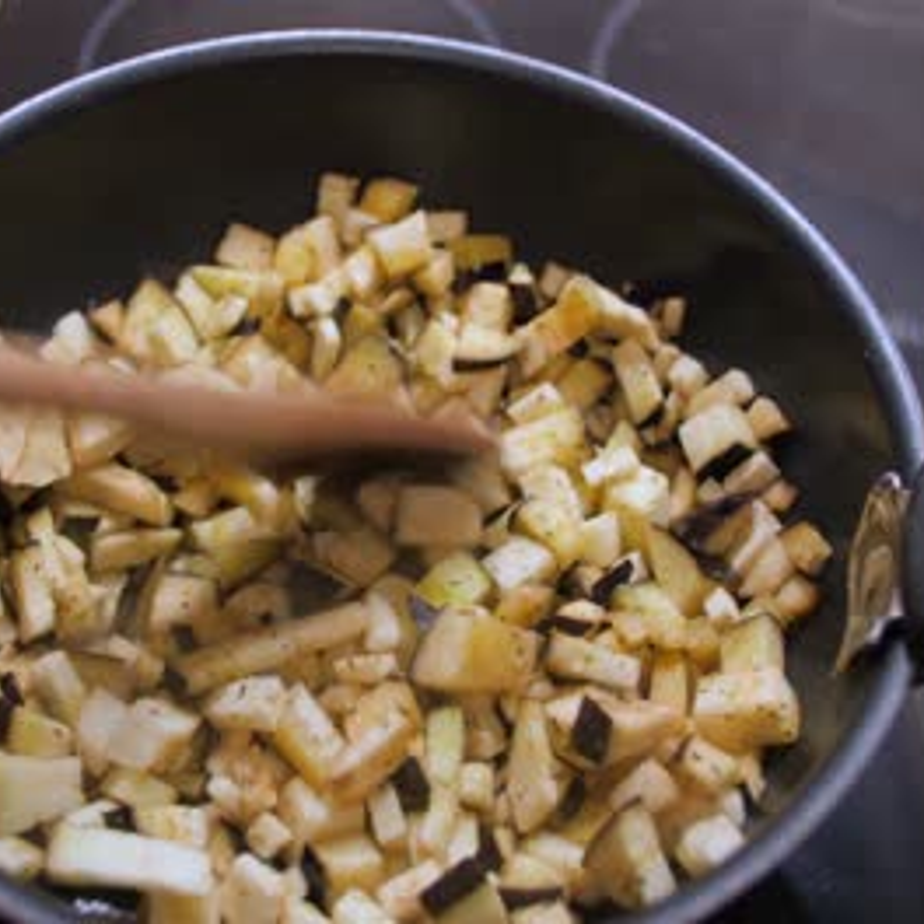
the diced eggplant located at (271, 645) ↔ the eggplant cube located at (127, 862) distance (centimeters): 7.3
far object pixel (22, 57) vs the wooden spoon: pixel (22, 57)
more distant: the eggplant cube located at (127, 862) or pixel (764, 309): pixel (764, 309)
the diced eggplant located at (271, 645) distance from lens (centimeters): 57.3
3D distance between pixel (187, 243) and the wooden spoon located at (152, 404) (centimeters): 20.4
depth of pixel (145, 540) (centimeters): 59.6
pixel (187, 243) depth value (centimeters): 66.8
